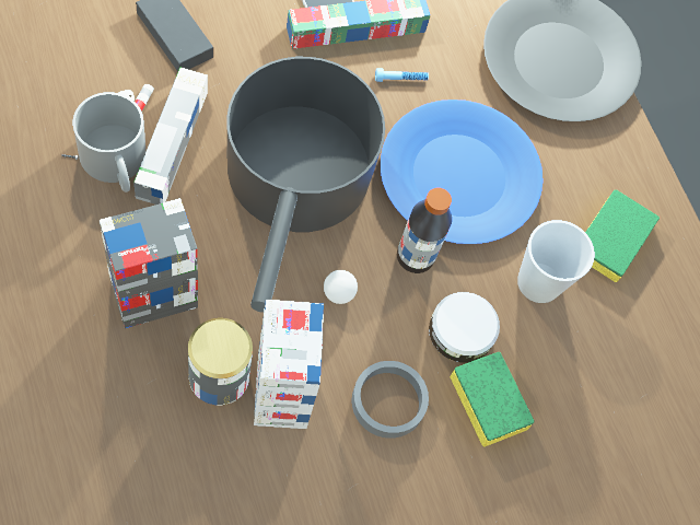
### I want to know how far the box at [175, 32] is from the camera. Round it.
about 1.6 meters

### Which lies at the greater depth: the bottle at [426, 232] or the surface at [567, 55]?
the surface at [567, 55]

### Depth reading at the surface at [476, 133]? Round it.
about 1.6 meters

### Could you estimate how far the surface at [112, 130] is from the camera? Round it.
about 1.5 meters

